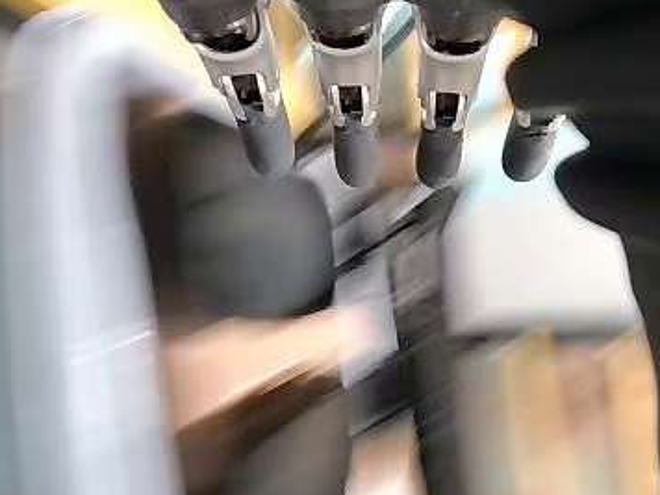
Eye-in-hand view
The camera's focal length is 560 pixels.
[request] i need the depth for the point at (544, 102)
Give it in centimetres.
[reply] about 7 cm
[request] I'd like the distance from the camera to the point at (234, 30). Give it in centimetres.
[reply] about 11 cm
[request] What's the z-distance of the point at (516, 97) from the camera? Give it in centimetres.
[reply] about 8 cm
